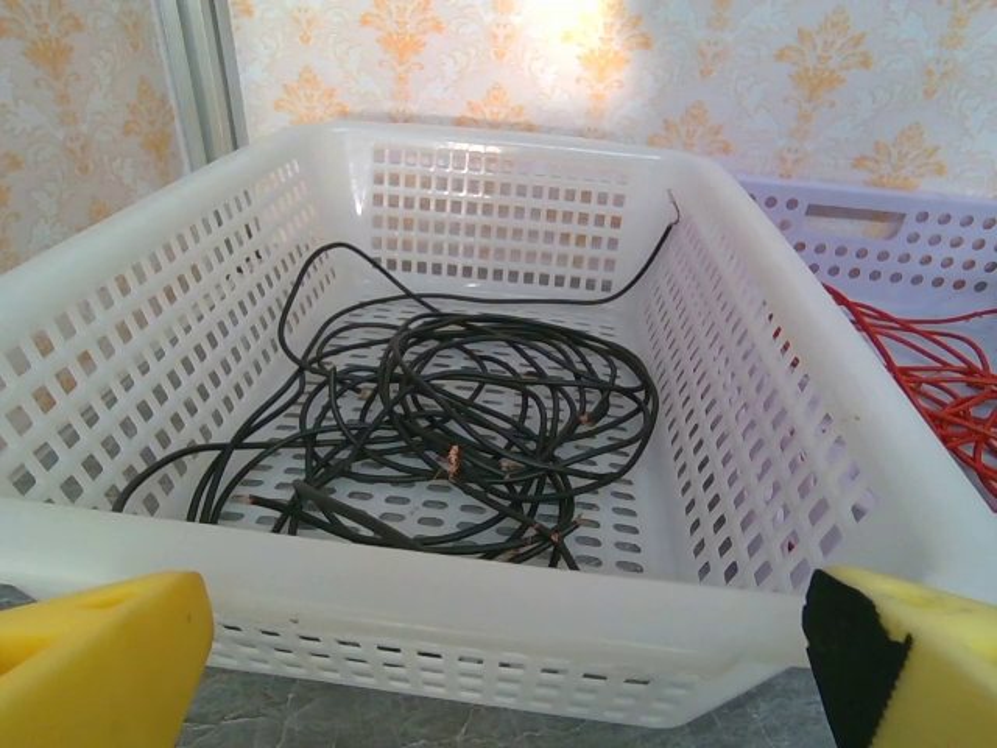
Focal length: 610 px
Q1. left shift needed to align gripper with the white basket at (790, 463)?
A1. No

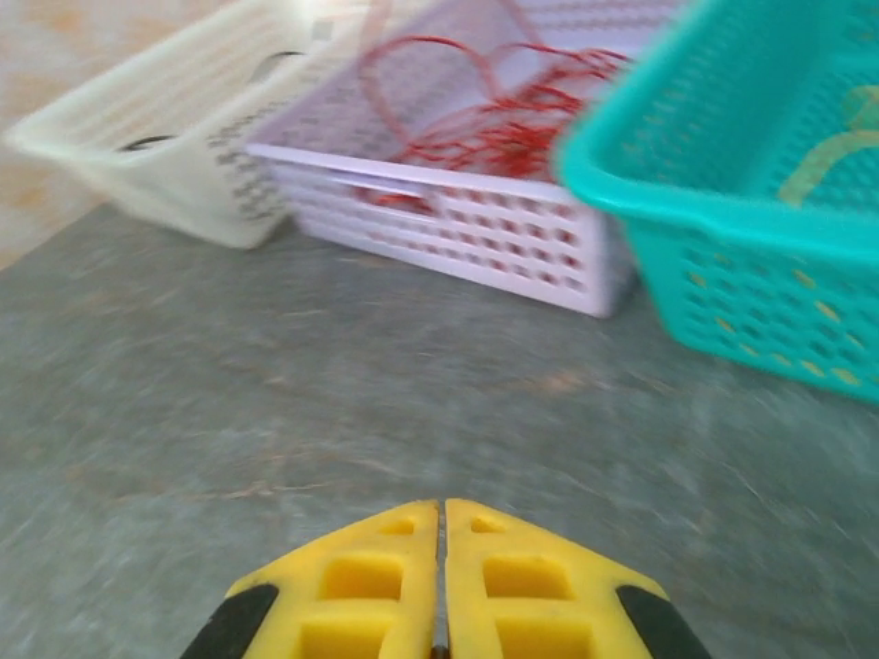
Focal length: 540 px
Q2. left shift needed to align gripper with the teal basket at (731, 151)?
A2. No

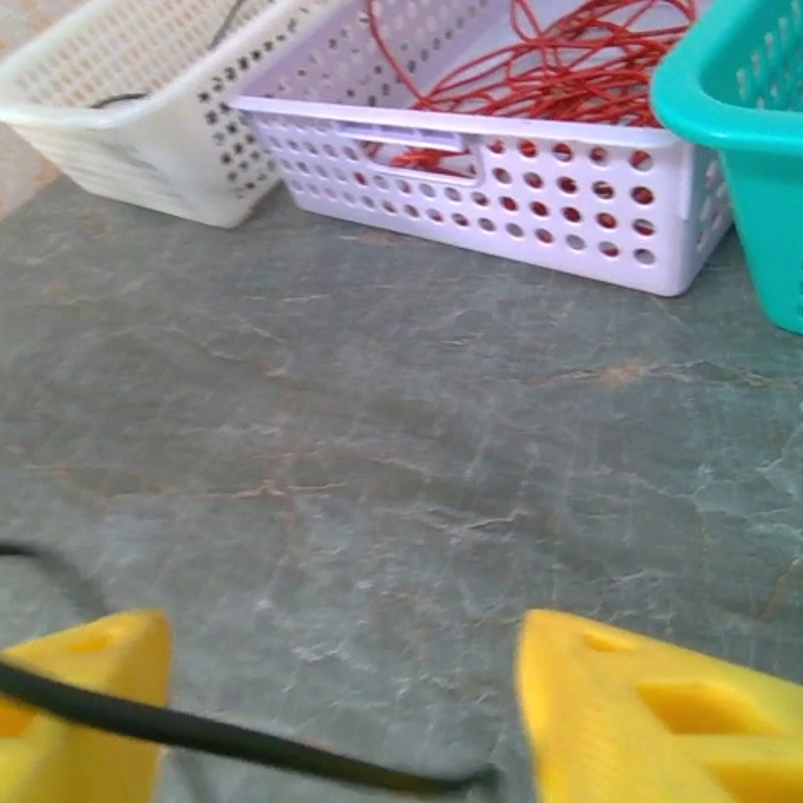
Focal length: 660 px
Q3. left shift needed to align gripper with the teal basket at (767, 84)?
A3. No

